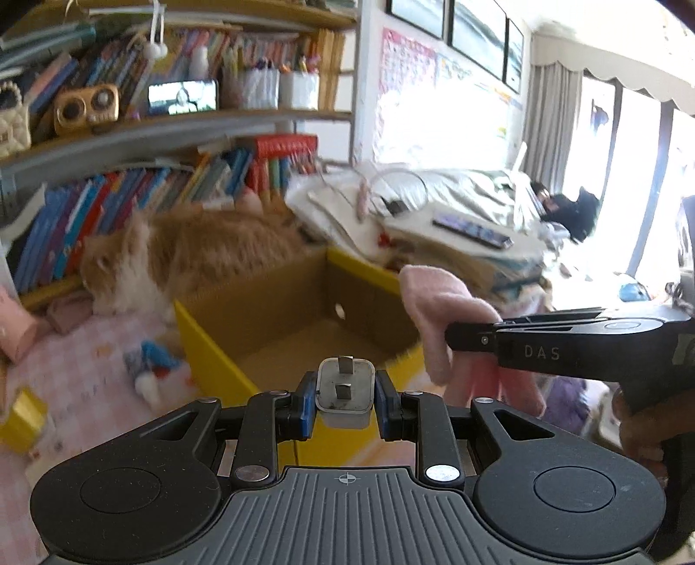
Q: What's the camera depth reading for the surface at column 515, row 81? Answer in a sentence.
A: Looking through the camera, the surface at column 515, row 81 is about 220.5 centimeters away.
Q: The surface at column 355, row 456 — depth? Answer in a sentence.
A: The z-distance from the camera to the surface at column 355, row 456 is 30.4 centimeters.
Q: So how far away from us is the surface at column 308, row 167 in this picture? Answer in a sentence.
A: The surface at column 308, row 167 sits 83.3 centimeters from the camera.
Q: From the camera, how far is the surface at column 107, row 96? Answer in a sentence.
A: The z-distance from the camera to the surface at column 107, row 96 is 38.6 centimeters.
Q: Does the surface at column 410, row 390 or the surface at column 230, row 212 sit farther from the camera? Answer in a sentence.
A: Looking at the surface at column 410, row 390 and the surface at column 230, row 212, the one further back is the surface at column 230, row 212.
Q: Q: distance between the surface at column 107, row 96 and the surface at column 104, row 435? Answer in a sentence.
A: The actual distance between the surface at column 107, row 96 and the surface at column 104, row 435 is close to 57.4 centimeters.
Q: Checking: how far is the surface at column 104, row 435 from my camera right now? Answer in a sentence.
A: Measured from the camera, the surface at column 104, row 435 is 27.6 centimeters away.
